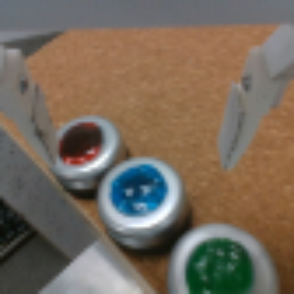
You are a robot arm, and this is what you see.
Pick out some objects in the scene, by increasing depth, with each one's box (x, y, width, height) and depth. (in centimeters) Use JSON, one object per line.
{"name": "green push button", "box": [186, 238, 70, 56], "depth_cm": 22.3}
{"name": "blue push button", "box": [112, 164, 56, 53], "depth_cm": 26.9}
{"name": "red push button", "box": [60, 122, 42, 42], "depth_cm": 31.5}
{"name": "black keyboard", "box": [0, 200, 32, 59], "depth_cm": 179.3}

